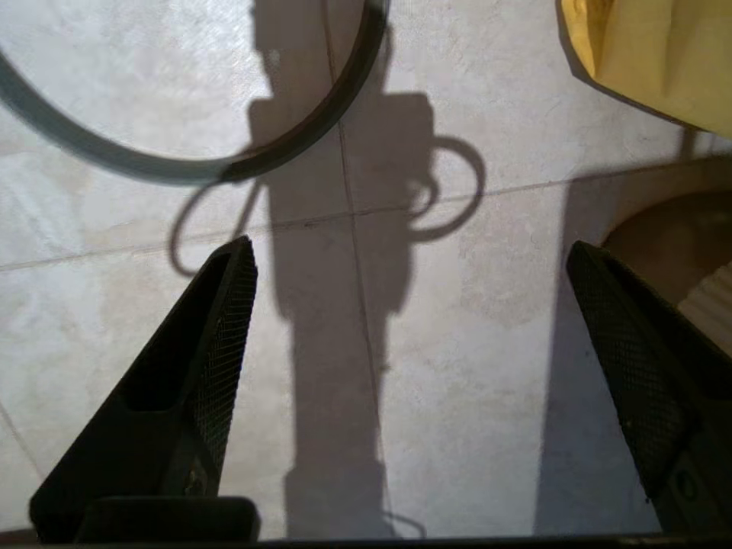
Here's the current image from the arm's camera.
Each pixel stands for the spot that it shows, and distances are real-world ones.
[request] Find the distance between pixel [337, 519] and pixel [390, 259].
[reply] 0.313 m
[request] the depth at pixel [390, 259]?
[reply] 0.401 m
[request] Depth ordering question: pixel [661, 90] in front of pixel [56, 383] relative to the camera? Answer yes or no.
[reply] yes
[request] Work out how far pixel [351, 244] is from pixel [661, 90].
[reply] 0.229 m
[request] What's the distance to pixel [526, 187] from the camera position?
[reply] 0.391 m
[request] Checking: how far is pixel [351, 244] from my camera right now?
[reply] 0.389 m
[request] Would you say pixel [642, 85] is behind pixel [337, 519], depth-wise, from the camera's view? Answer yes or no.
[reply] no
